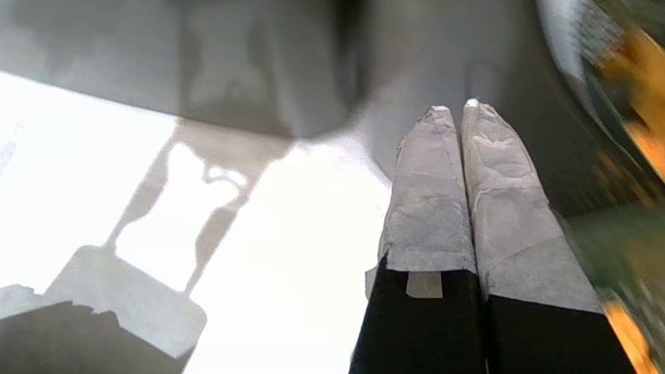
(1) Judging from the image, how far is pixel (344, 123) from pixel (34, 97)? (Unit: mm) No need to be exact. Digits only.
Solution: 384
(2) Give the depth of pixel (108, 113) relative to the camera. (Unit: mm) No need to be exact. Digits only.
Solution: 725
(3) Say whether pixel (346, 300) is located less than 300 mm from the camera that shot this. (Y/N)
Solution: N
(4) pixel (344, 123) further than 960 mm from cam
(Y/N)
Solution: N
